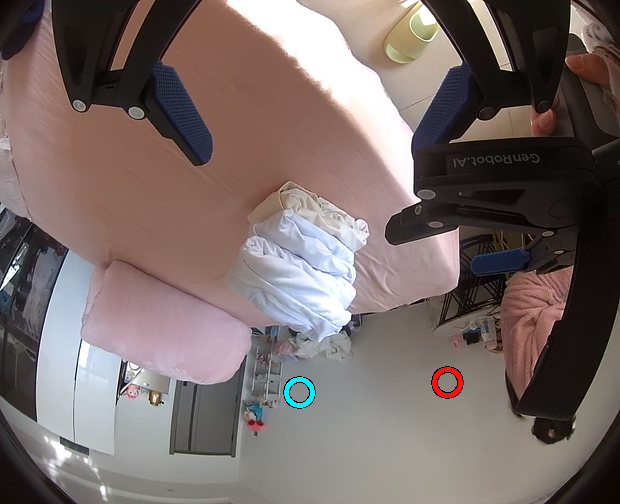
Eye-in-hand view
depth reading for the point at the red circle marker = 1.25 m
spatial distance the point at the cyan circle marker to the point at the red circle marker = 1.43 m
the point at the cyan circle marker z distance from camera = 2.03 m
